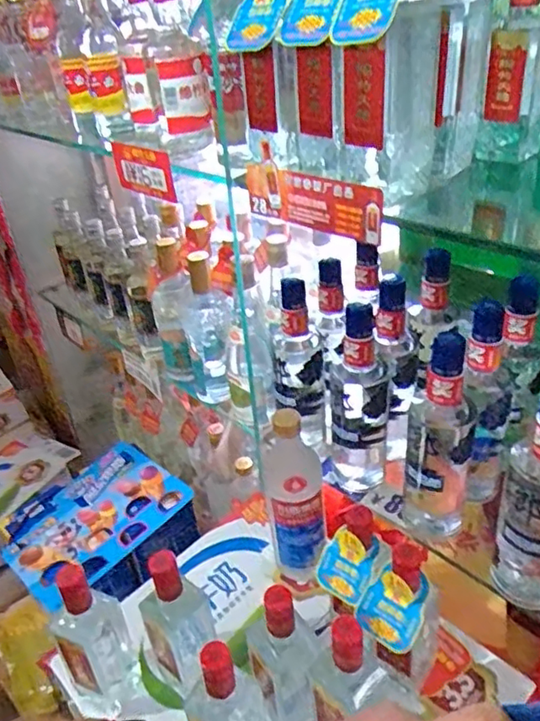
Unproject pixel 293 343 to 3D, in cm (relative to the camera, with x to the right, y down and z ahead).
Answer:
(3.0, -2.2, 75.8)

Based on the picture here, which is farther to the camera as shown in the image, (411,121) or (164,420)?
(164,420)

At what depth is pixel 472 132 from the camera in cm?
60.6

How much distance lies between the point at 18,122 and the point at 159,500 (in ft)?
2.442

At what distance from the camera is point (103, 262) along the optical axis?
39.91 inches

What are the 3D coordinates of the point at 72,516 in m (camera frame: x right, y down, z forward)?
(-0.348, 0.275, 1.052)

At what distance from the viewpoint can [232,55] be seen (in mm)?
598

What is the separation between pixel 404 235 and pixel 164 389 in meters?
0.657

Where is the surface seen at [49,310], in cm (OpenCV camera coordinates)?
(-48.5, -10.9, 127.6)

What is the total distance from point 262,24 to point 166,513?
0.783 metres

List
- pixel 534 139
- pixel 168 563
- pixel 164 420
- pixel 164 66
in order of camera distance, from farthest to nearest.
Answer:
pixel 164 420
pixel 164 66
pixel 534 139
pixel 168 563

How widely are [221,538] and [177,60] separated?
62.1 centimetres

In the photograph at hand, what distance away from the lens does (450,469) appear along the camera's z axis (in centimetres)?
64.8

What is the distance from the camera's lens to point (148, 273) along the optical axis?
3.169 feet

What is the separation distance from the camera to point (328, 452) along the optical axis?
840 mm

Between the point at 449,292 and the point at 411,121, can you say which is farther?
the point at 449,292

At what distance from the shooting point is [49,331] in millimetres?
1318

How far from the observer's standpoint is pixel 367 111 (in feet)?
1.698

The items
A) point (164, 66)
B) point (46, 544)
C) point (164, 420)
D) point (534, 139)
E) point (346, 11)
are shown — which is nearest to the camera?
point (346, 11)

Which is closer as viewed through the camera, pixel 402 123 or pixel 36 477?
pixel 402 123

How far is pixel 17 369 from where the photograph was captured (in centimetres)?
141.9

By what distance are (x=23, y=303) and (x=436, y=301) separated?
900 millimetres

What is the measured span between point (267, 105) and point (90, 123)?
42.7 cm
